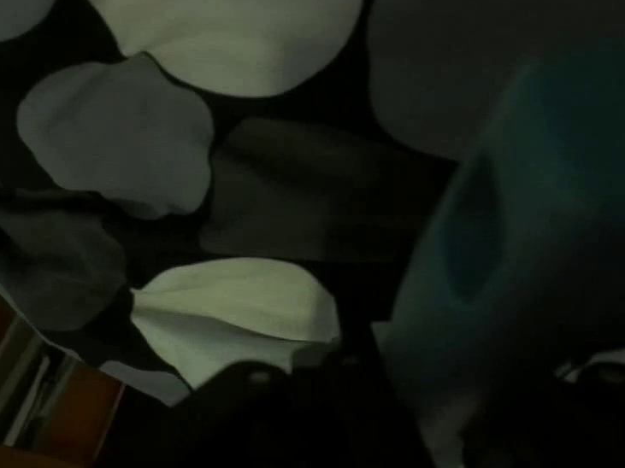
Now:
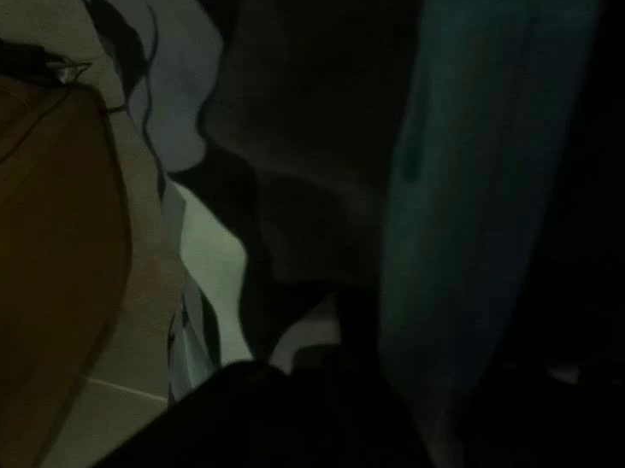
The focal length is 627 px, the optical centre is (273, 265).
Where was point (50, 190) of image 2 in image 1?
out of view
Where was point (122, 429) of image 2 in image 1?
out of view
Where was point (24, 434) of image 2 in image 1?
out of view
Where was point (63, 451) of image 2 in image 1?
out of view
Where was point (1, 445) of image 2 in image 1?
out of view
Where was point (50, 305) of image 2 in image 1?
out of view
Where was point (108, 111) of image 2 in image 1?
out of view
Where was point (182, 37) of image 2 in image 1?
out of view
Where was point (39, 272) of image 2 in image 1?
out of view
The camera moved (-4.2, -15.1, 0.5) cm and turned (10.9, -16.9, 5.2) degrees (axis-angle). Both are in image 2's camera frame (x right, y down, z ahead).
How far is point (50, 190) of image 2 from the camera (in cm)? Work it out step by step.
Same point in image 1: out of view, so can't triangulate
Depth ≈ 102.3 cm
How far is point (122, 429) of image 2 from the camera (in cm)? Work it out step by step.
Same point in image 1: out of view, so can't triangulate
Depth ≈ 158.4 cm
